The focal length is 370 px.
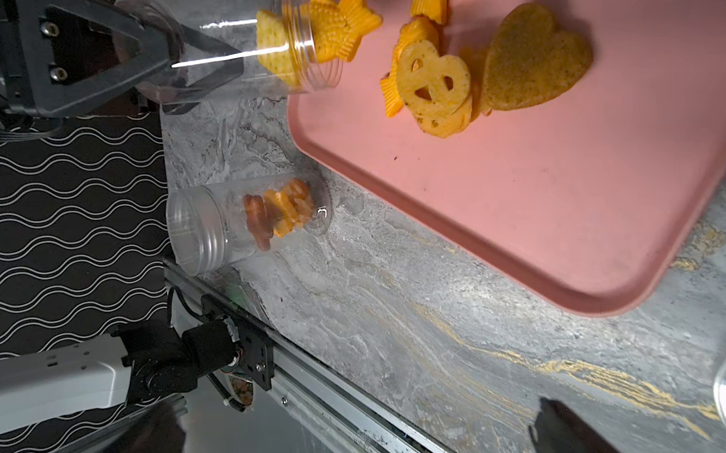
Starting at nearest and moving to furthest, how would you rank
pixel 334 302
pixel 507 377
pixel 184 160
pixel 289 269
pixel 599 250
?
pixel 599 250 → pixel 507 377 → pixel 334 302 → pixel 289 269 → pixel 184 160

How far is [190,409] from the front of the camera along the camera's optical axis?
0.757 metres

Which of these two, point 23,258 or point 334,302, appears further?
point 23,258

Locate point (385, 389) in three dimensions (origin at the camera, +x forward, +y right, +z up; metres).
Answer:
(0.337, 0.020, -0.139)

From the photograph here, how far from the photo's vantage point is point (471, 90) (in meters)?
0.199

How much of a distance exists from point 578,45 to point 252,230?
0.828 ft

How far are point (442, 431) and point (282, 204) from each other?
0.718 feet

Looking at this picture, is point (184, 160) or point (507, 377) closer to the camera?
point (507, 377)

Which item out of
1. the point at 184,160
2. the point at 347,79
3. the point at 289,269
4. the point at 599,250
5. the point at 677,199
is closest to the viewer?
the point at 677,199

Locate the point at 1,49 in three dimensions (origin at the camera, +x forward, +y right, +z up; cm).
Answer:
(20.7, -20.9, 9.6)

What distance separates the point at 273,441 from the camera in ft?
1.660

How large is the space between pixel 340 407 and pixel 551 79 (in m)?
0.342

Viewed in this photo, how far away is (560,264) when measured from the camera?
0.690 feet

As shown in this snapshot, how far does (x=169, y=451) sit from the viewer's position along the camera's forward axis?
3.56 inches

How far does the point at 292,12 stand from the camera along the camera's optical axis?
0.189 m

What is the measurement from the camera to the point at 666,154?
16.9cm

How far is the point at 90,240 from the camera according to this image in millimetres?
652

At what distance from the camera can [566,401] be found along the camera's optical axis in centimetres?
22.3

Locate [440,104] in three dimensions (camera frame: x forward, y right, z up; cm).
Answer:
(20.8, 4.4, 6.6)

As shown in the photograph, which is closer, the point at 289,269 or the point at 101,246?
the point at 289,269

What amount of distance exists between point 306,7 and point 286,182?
6.50 inches

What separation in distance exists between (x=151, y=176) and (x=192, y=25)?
60.2cm

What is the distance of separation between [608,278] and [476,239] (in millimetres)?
76
